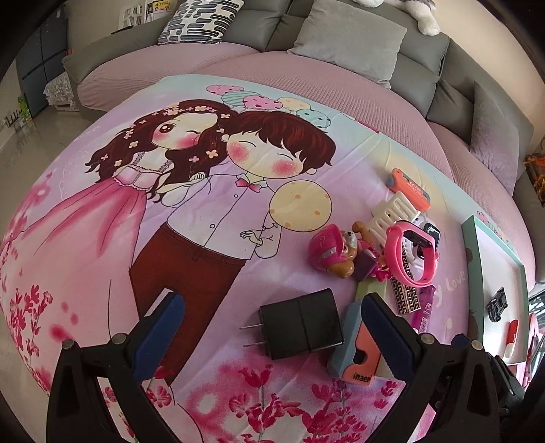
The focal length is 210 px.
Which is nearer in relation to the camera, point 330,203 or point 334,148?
point 330,203

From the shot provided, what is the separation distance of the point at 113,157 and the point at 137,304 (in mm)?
185

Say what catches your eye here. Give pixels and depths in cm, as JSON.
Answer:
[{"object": "black charger", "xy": [301, 323], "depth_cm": 12.4}]

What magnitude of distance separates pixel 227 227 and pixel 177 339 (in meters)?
0.10

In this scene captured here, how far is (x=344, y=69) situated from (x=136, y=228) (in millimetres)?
776

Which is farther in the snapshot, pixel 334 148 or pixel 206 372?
pixel 334 148

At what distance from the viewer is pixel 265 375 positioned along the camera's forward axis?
124mm

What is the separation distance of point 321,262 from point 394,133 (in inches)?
15.35

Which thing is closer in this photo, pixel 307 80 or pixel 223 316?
pixel 223 316

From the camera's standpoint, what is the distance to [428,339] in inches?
2.40

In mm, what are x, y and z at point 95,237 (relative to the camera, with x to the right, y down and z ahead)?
(-163, 2, 144)

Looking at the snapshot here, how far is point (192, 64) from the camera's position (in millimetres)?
439

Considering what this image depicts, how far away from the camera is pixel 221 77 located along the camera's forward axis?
0.35 m

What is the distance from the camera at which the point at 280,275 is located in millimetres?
163

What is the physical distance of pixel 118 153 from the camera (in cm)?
19.4

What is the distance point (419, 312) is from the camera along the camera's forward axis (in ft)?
0.52

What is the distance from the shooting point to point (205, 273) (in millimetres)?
153

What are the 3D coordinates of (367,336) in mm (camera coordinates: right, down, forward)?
(71, 76, 132)
